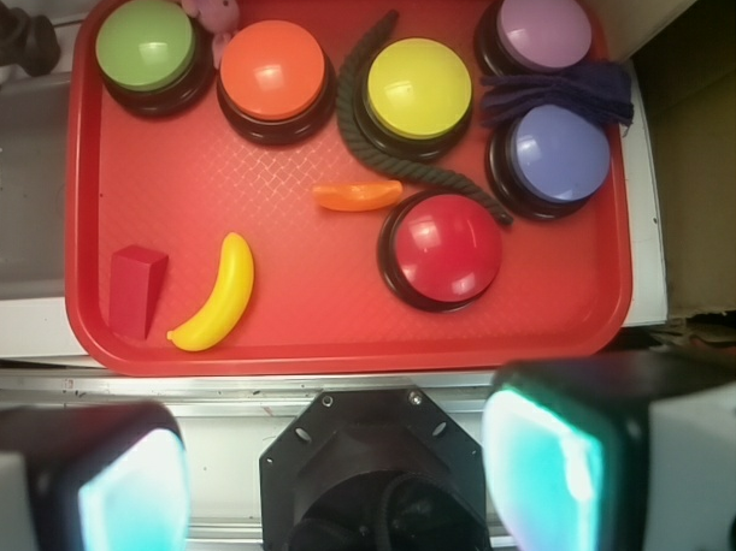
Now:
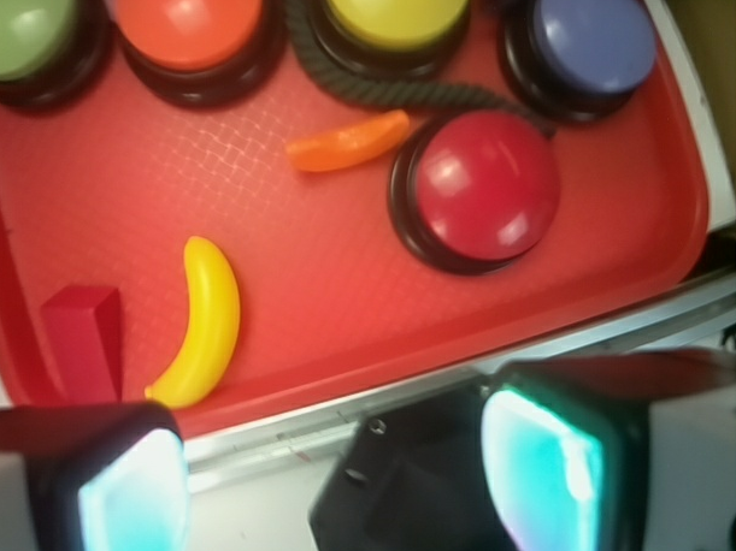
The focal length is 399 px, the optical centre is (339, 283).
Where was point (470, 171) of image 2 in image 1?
[441, 235]
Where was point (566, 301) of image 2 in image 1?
[493, 347]
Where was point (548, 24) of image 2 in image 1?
[523, 143]
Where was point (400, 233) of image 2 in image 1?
[380, 268]
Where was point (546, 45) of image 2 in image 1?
[515, 158]
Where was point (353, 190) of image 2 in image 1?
[354, 228]
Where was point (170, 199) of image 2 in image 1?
[223, 202]
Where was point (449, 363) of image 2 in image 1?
[393, 370]
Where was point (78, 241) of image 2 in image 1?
[149, 215]
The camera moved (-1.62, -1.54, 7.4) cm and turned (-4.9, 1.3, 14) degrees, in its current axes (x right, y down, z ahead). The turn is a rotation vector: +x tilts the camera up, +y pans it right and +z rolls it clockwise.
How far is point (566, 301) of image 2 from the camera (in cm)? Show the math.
In image 1: (493, 347)
Lens distortion: small
Without the rotation = (493, 347) rotated by (4.9, -1.3, -14) degrees = (488, 275)
Shift in x = 488 - 566 = -78 px
Pixels from centre = 488 - 339 = 149 px
Depth = (focal length * move right - pixels from centre * move ahead) / shift = (399 * (-1.62) - 149 * 7.4) / (-78) = (-646.38 - 1102.6) / (-78) = -1748.98 / (-78) = 22.4 cm
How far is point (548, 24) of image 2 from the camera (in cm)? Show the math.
In image 1: (523, 143)
Lens distortion: too large to triangulate
Estimated depth ~ 19.9 cm
